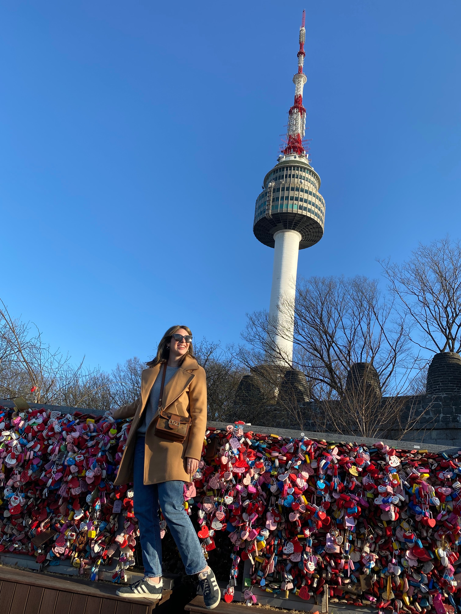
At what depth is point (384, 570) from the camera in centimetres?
306

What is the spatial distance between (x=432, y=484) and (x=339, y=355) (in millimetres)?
14176

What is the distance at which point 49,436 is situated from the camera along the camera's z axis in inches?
150

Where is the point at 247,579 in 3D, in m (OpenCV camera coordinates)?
(0.13, 2.06, 3.16)

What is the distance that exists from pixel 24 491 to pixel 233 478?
6.19 ft

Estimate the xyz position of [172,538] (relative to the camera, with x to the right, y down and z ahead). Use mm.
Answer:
(-548, 2185, 3953)

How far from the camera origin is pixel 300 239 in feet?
138

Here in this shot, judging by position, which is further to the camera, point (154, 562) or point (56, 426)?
point (56, 426)

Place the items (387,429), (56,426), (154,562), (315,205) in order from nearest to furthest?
(154,562), (56,426), (387,429), (315,205)

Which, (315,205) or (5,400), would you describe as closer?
(5,400)

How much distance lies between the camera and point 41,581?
9.89ft

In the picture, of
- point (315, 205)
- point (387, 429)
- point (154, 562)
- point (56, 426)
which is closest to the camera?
point (154, 562)

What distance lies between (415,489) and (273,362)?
16.6 m

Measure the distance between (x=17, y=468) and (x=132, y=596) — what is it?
1593 millimetres

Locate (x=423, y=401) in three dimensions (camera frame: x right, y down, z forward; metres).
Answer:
(6.29, 3.08, 13.66)

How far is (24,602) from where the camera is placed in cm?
294

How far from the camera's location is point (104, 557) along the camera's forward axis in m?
3.32

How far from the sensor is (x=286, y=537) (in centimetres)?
320

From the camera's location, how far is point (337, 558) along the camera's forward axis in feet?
10.2

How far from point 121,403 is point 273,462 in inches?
816

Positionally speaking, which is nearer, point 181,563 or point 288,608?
point 288,608

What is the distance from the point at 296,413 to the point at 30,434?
1162 cm

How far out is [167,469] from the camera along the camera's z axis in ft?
9.77
